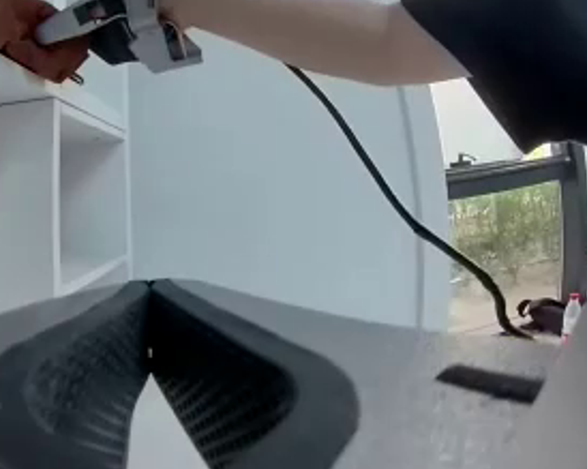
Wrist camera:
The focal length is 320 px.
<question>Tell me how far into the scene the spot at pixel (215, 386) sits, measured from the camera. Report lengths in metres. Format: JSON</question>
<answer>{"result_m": 0.093}</answer>
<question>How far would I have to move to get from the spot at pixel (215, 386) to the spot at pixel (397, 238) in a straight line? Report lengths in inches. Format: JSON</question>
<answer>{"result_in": 40.4}</answer>
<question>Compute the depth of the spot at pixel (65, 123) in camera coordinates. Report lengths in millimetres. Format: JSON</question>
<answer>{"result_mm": 375}</answer>
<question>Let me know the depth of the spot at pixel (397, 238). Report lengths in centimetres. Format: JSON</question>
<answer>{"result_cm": 106.5}</answer>
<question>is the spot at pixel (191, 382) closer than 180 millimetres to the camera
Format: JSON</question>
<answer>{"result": true}</answer>
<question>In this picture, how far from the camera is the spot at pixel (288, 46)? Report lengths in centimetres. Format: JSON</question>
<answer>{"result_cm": 28.3}</answer>
